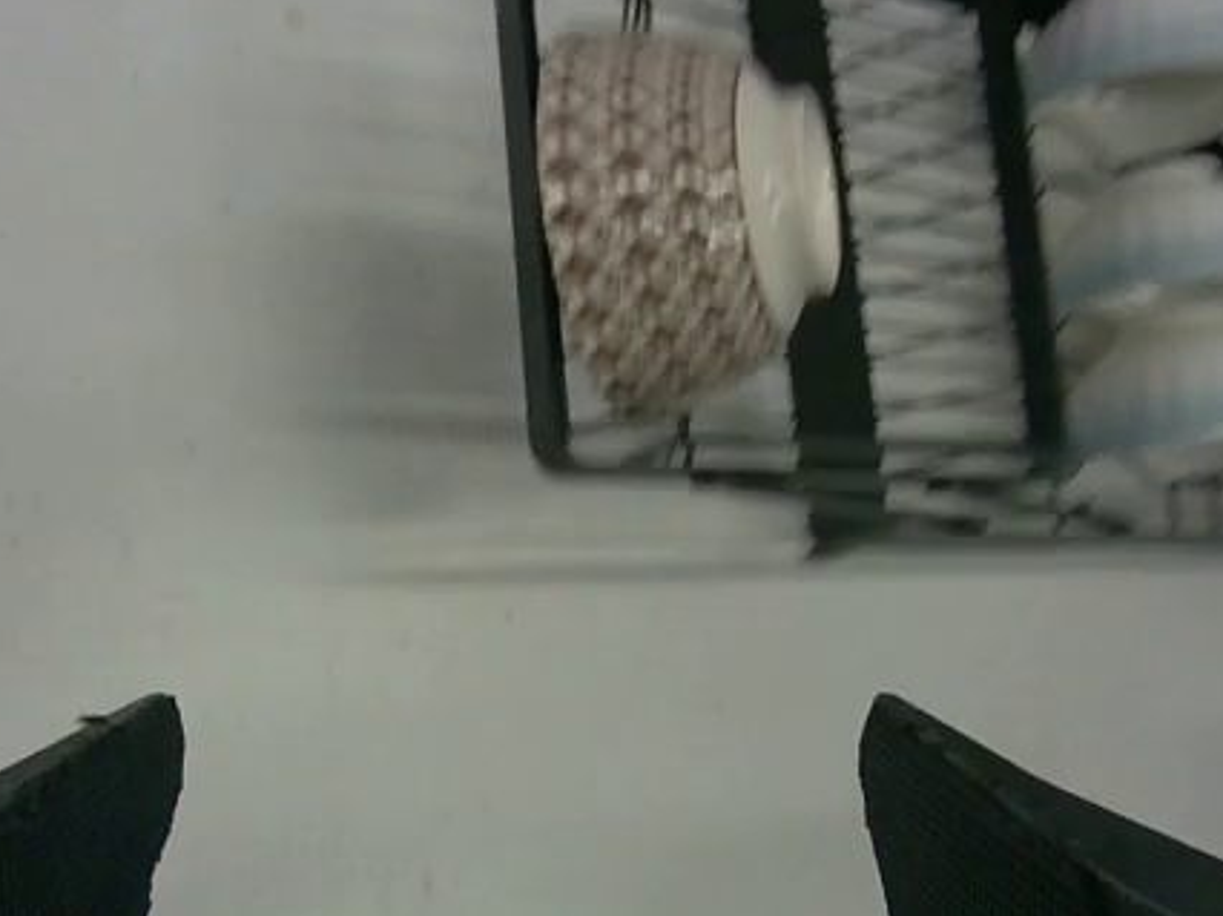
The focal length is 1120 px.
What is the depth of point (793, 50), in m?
0.468
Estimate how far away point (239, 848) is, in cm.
37.7
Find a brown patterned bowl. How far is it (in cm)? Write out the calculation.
Location: (687, 193)
Edge pixels: (675, 38), (704, 396)
Size in pixels = √((704 - 675)² + (396 - 38)²) = 359 px
Real size ≈ 9.8 cm
Distance = focal length · real size / size in pixels = 1120 · 9.8 / 359 = 30.6 cm
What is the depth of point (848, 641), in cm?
51.8
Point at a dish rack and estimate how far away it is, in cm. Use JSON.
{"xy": [917, 81], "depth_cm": 58.2}
